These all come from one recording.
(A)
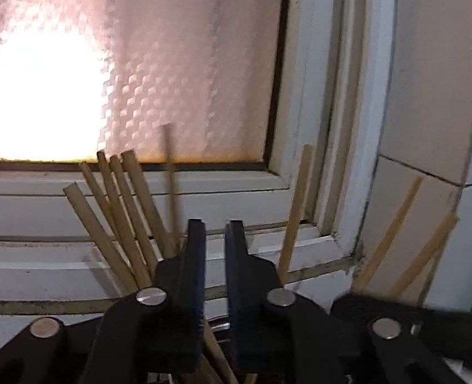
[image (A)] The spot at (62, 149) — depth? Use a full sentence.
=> The camera is separated from the spot at (62, 149) by 27.4 cm.
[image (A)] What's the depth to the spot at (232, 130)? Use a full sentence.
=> The distance between the camera and the spot at (232, 130) comes out to 33.7 cm.
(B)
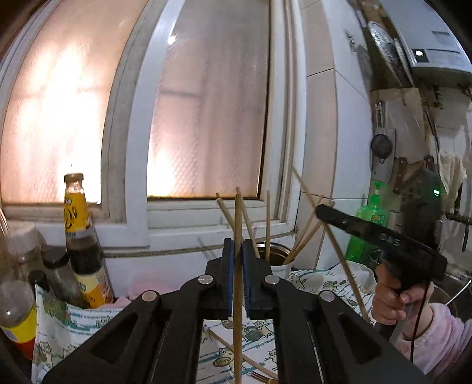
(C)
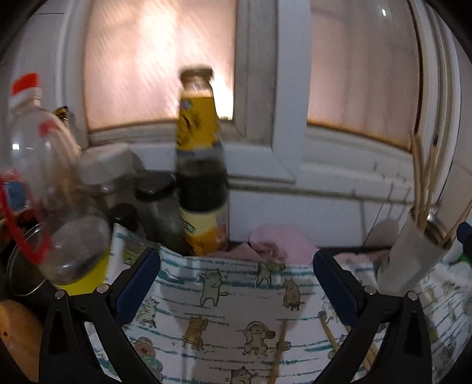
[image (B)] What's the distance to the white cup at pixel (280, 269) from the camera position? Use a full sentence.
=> The camera sees the white cup at pixel (280, 269) at a depth of 25.7 cm.
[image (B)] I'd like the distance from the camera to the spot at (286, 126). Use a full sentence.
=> The spot at (286, 126) appears at a camera distance of 45.8 cm.
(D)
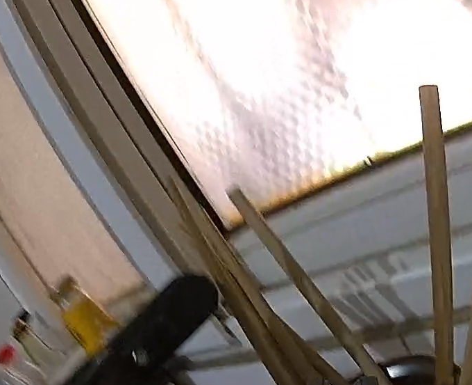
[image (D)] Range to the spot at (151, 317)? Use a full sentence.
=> The photo places the spot at (151, 317) at a depth of 14.2 cm.
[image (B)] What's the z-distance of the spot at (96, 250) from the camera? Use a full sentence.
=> The range from the camera to the spot at (96, 250) is 20.8 cm.
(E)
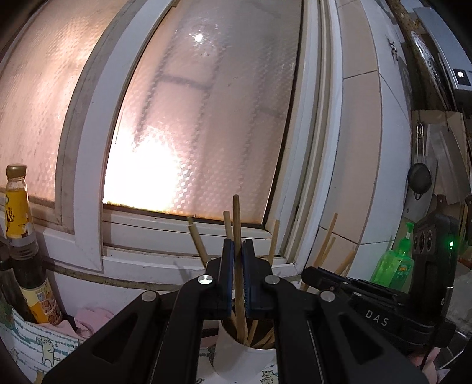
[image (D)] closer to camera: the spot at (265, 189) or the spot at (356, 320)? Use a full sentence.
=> Of the spot at (265, 189) and the spot at (356, 320), nearest the camera position is the spot at (356, 320).
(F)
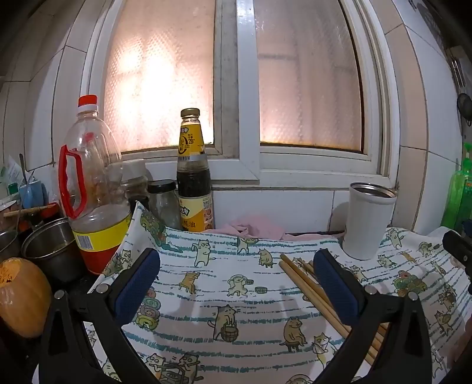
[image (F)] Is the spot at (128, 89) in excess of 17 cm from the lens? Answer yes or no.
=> Yes.
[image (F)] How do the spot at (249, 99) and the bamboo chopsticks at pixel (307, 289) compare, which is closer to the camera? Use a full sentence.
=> Measured from the camera, the closer of the spot at (249, 99) and the bamboo chopsticks at pixel (307, 289) is the bamboo chopsticks at pixel (307, 289).
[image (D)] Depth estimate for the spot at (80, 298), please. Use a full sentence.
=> Looking through the camera, the spot at (80, 298) is about 38.2 cm away.
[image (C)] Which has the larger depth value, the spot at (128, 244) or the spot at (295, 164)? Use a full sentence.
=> Of the spot at (128, 244) and the spot at (295, 164), the one with the larger depth is the spot at (295, 164).
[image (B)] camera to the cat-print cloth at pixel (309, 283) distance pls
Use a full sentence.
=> In camera coordinates, the cat-print cloth at pixel (309, 283) has a depth of 36.1 cm.
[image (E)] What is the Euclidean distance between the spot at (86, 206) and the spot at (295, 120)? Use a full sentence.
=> The vector from the spot at (86, 206) to the spot at (295, 120) has a length of 38.7 cm.
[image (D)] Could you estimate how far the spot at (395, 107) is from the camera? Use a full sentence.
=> Measured from the camera, the spot at (395, 107) is 28.3 cm away.
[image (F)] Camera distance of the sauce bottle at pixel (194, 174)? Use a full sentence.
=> The camera sees the sauce bottle at pixel (194, 174) at a depth of 28.7 cm.
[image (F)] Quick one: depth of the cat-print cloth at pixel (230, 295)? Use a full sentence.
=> Relative to the camera, the cat-print cloth at pixel (230, 295) sits at a depth of 20.6 cm.
